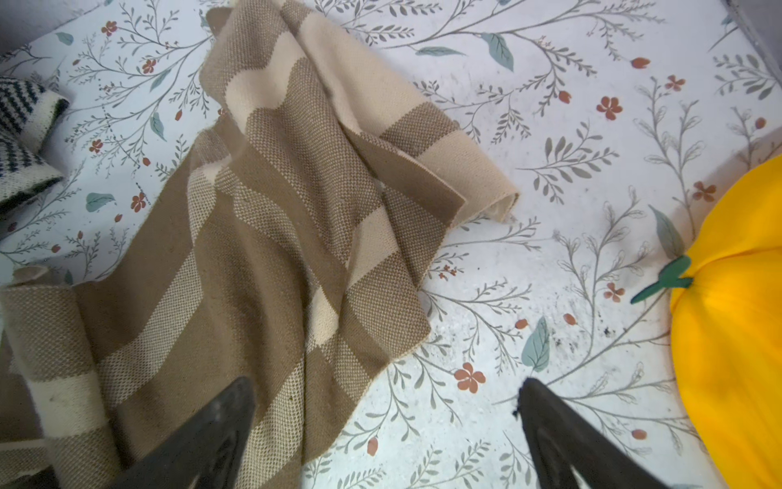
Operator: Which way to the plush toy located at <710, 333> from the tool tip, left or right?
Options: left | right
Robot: right
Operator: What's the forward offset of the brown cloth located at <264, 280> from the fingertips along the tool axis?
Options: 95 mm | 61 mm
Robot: 95 mm
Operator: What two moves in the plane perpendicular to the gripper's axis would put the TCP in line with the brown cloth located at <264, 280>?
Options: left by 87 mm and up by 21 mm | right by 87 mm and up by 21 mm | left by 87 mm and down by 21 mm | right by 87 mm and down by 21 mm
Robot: left by 87 mm and down by 21 mm
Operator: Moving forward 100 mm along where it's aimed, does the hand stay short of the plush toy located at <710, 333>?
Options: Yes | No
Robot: No
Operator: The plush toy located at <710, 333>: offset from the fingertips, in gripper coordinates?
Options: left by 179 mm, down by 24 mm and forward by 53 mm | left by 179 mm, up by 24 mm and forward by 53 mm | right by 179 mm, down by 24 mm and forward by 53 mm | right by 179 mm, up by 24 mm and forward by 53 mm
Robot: right by 179 mm, down by 24 mm and forward by 53 mm
